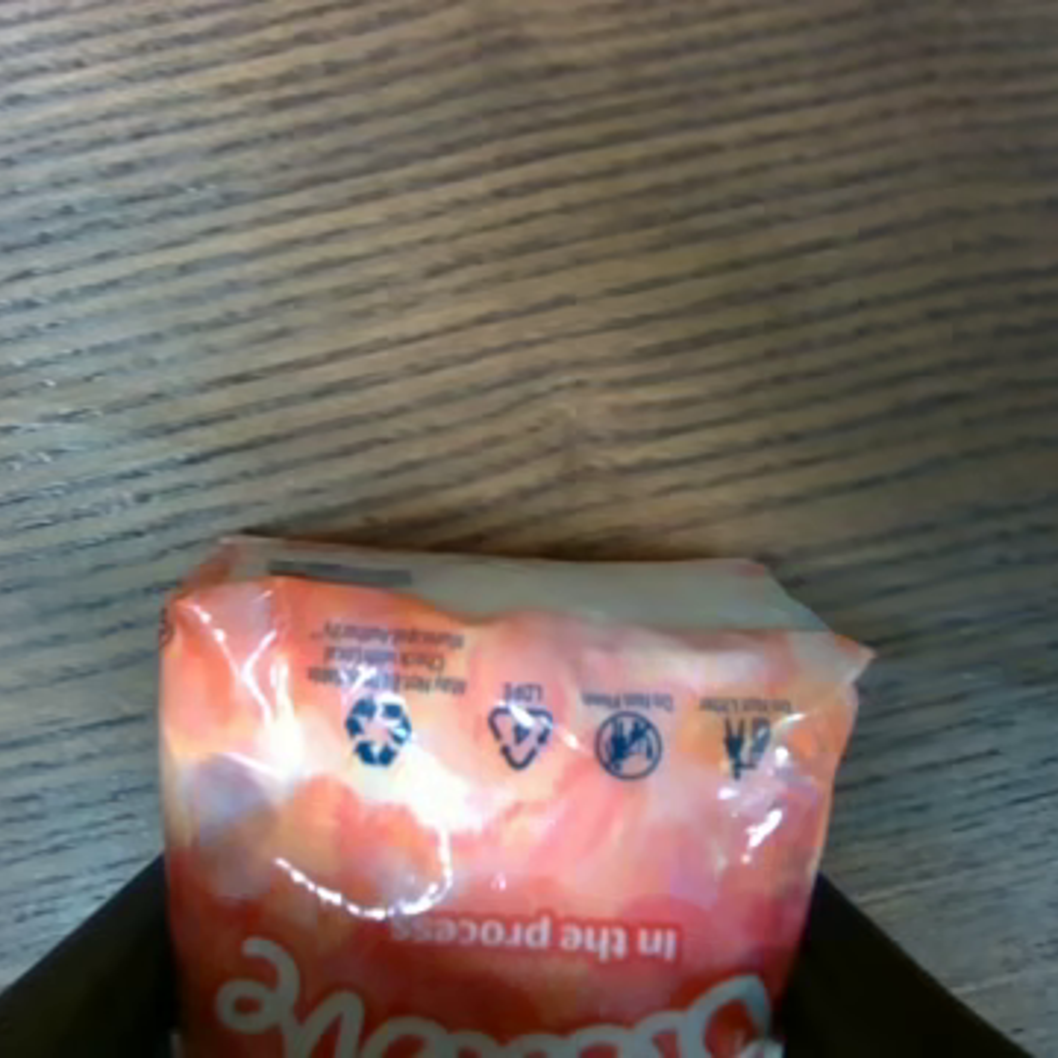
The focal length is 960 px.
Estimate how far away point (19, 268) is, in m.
0.086
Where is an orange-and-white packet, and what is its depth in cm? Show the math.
Pixel: (504, 750)
Edges: (166, 797), (827, 797)
Span in pixels = 827 - 166 = 661 px
Actual span ≈ 4.8 cm
Distance = focal length × actual span / span in pixels = 960 × 4.8 / 661 = 7.0 cm
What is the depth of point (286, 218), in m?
0.087
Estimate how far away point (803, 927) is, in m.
0.070
